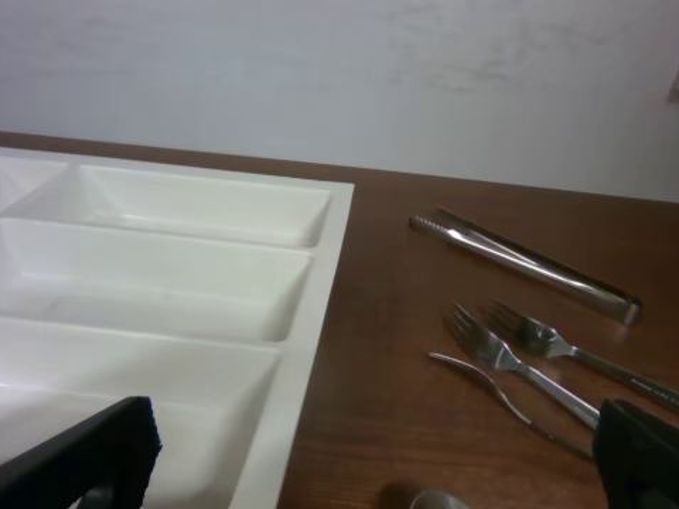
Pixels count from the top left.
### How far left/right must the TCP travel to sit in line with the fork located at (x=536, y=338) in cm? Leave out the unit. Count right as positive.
12.3

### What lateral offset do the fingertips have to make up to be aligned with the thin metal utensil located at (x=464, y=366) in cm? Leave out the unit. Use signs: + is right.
6.5

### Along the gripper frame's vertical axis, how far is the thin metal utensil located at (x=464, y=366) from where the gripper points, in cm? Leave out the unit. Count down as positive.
13.6

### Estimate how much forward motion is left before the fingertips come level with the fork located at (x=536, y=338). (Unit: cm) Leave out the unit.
21.4

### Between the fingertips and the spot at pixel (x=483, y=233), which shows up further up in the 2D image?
the spot at pixel (x=483, y=233)

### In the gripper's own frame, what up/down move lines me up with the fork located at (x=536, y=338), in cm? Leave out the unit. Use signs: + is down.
12.9

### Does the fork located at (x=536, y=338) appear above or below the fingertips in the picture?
above

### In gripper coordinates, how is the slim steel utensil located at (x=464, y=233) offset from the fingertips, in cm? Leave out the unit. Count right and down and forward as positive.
(9.4, 10.7, 36.6)

